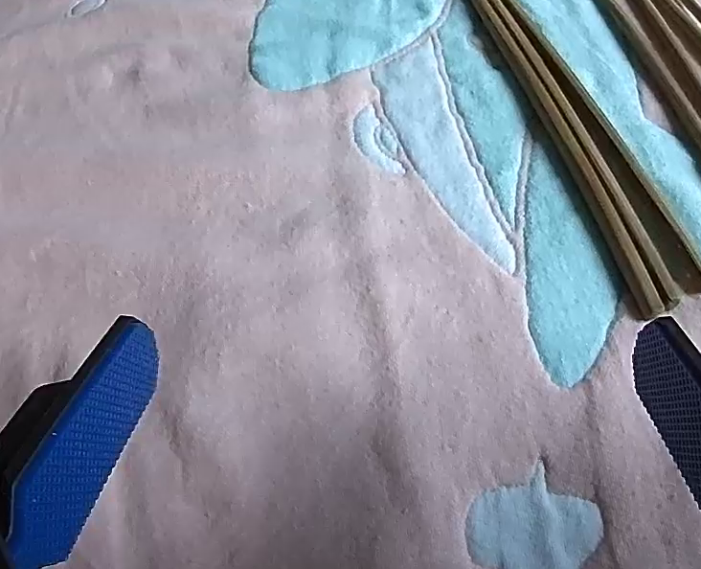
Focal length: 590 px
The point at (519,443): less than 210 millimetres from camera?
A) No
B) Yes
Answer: B) Yes
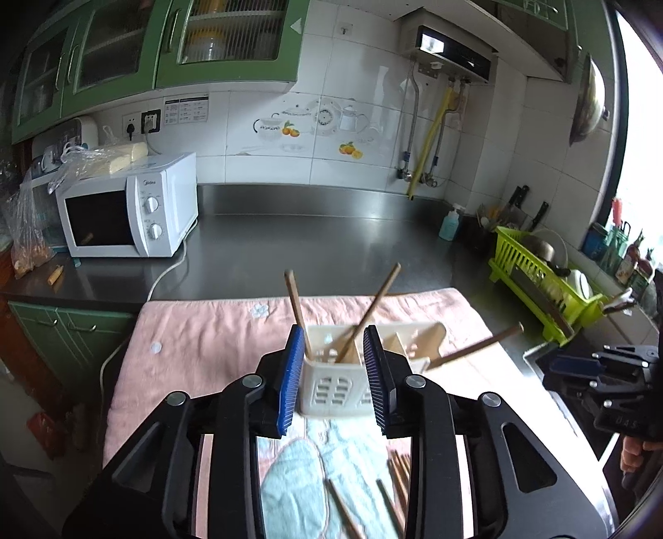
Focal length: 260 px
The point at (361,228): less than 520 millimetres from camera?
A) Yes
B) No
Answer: B) No
